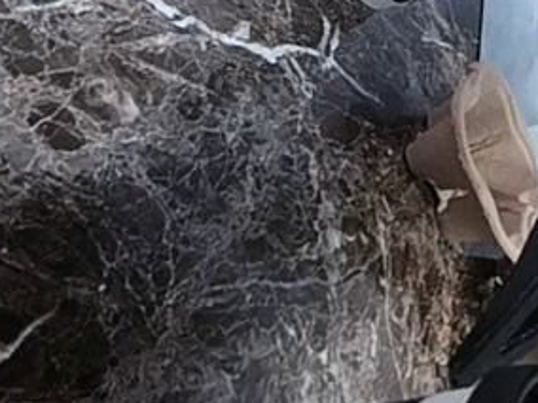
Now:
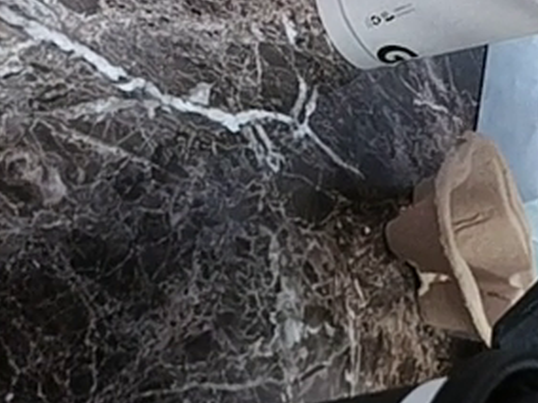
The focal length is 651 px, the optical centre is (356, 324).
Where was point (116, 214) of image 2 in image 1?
[181, 132]
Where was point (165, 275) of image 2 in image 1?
[225, 185]
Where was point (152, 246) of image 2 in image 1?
[213, 160]
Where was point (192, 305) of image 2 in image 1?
[248, 212]
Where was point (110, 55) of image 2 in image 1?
out of view
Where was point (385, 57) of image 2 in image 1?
out of view
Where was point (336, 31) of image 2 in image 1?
out of view
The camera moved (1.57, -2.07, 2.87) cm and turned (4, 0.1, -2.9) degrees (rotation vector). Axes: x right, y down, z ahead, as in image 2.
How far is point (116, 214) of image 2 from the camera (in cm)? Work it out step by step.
In image 1: (181, 132)
Lens distortion: too large to triangulate
Estimated depth ≈ 18.7 cm
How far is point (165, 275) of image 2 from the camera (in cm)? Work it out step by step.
In image 1: (225, 185)
Lens distortion: too large to triangulate
Estimated depth ≈ 20.0 cm
